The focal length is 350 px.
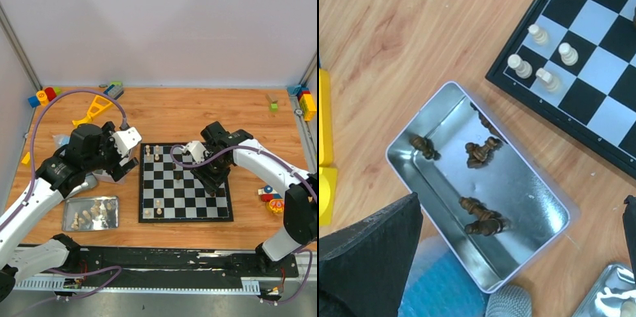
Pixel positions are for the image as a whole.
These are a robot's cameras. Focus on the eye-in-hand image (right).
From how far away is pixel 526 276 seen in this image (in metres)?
0.367

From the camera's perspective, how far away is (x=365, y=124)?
18.95 inches

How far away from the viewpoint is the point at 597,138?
324 mm

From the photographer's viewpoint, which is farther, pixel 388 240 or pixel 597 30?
pixel 597 30

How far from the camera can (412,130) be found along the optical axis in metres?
0.404

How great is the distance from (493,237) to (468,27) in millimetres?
244

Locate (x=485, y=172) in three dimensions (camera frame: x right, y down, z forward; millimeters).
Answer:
(10, 15, 397)

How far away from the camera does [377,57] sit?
0.481 metres

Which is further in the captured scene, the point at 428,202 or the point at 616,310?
the point at 428,202

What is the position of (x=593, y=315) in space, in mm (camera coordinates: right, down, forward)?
(113, 153, 329)

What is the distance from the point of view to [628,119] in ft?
1.024

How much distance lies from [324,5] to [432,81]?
0.224 metres

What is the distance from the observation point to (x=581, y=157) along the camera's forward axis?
35.0cm

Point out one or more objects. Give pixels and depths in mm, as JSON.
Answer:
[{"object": "metal tray", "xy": [540, 208], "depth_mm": 363}]

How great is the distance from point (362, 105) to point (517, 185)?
24.1cm

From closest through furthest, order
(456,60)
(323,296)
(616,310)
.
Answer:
1. (323,296)
2. (616,310)
3. (456,60)

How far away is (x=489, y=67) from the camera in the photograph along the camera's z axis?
15.98 inches

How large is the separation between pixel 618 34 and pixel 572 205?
0.555 feet
